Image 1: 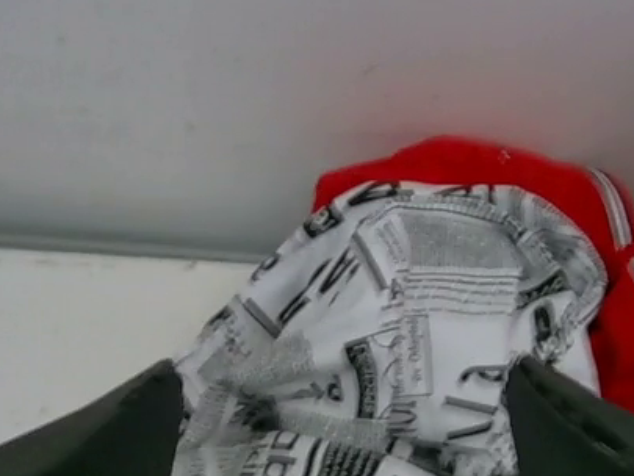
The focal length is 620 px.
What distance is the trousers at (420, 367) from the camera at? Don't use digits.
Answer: forty centimetres
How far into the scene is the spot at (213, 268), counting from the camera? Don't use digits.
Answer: sixty-five centimetres
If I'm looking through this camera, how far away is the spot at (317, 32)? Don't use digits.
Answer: fifty-one centimetres
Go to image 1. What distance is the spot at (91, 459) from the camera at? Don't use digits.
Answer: ten centimetres
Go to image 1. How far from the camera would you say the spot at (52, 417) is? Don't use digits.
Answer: fifty-four centimetres
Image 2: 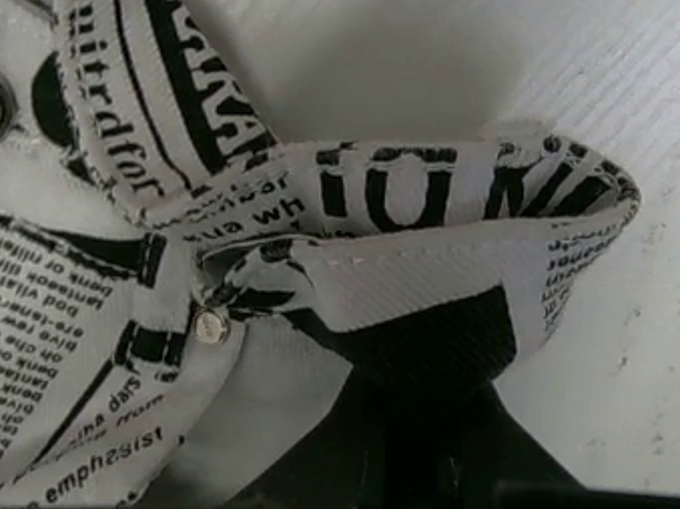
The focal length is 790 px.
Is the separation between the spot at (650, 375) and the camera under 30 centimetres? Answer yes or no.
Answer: yes
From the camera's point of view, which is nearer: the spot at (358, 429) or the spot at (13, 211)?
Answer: the spot at (358, 429)
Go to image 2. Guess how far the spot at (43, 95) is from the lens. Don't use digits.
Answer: thirteen centimetres
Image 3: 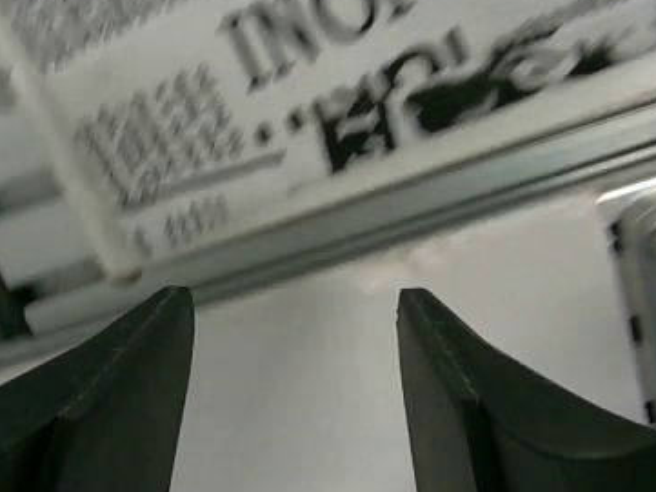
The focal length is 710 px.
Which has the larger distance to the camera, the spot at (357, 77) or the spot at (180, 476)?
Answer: the spot at (180, 476)
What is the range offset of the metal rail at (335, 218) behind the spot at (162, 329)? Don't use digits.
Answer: seven centimetres
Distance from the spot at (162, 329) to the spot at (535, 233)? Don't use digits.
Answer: eleven centimetres
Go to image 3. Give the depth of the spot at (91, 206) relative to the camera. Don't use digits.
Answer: nineteen centimetres
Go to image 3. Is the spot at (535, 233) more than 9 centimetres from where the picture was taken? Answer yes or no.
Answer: yes
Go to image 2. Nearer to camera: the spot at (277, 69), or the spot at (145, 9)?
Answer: the spot at (145, 9)
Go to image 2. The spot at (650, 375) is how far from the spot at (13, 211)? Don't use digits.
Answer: thirteen centimetres
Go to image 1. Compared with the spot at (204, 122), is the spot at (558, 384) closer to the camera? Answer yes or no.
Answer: yes
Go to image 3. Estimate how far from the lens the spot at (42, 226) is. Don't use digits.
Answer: twenty centimetres
